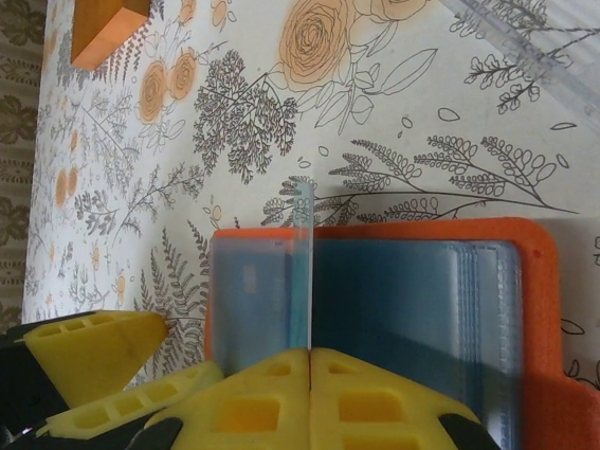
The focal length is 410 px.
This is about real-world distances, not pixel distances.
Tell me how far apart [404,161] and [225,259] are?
86 mm

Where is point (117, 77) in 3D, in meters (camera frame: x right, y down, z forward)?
(-0.139, -0.112, 0.312)

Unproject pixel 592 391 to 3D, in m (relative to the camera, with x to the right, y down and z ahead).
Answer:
(0.055, 0.031, 0.077)

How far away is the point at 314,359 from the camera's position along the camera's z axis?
8.4 centimetres

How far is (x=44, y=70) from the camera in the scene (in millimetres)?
509

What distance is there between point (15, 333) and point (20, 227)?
1.520 ft

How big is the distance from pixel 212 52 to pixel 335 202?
0.395 feet

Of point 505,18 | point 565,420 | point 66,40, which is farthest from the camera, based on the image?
point 66,40

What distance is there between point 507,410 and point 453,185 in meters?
0.06

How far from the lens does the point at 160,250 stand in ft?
0.79

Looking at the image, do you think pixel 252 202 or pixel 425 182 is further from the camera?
pixel 252 202

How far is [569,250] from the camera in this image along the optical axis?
90mm

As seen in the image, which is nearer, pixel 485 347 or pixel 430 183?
pixel 485 347

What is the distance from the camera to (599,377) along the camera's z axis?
8.6cm

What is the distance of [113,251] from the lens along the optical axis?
11.65 inches

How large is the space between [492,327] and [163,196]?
0.20 metres

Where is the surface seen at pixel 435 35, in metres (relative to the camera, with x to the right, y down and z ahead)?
(0.039, -0.055, 0.117)

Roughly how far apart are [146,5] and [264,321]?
0.780 ft

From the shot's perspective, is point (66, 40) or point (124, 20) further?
point (66, 40)

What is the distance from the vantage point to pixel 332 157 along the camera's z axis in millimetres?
145

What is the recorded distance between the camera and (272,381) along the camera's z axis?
76 millimetres

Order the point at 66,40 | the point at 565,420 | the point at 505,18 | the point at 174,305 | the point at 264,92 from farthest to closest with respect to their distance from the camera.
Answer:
the point at 66,40, the point at 174,305, the point at 264,92, the point at 505,18, the point at 565,420

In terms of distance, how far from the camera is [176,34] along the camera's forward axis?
24.2 cm
